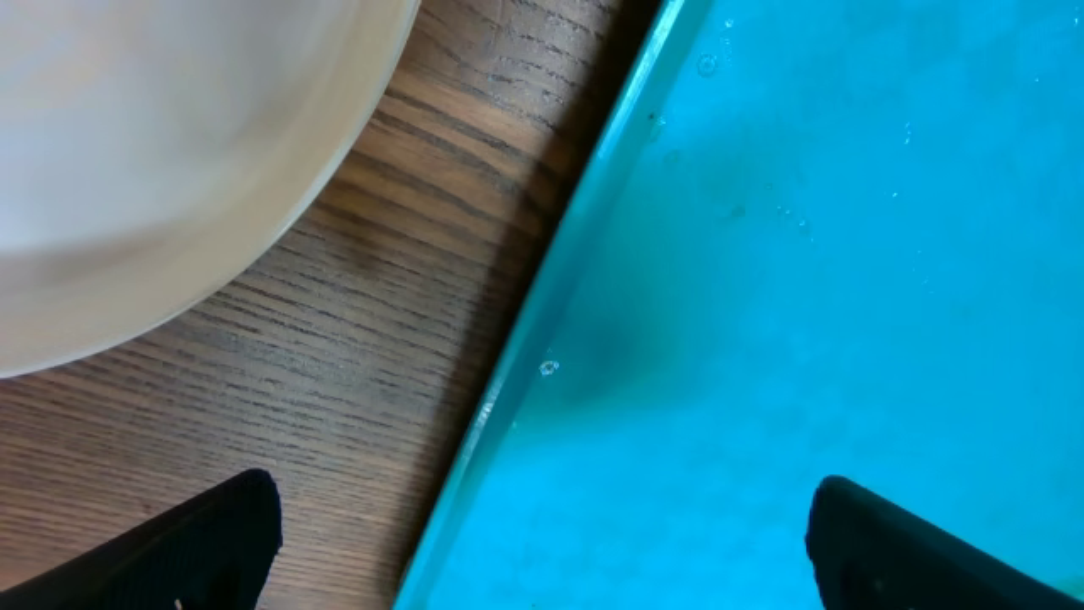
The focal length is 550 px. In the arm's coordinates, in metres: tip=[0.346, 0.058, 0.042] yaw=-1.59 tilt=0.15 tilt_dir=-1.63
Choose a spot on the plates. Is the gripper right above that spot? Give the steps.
Plates: at (138, 155)
Where the gripper would land: (513, 357)
Gap right in the image ≈ -0.072 m
Gap up in the image ≈ 0.051 m
Image right, in the arm's axes = (cos(yaw), sin(yaw)) = (cos(-1.59), sin(-1.59)) = (-0.019, -1.000)
Image up, in the arm's axes = (-sin(yaw), cos(yaw)) = (1.000, -0.019)
Move = gap right × image right + gap up × image up = -0.072 × (-0.019, -1.000) + 0.051 × (1.000, -0.019) = (0.052, 0.071) m
Goal = tip + move = (0.346, 0.058) + (0.052, 0.071) = (0.398, 0.129) m
Length of the move = √(0.052² + 0.071²) = 0.088 m
Lined up (within 0.02 m)? 0.088 ≥ 0.02, so no
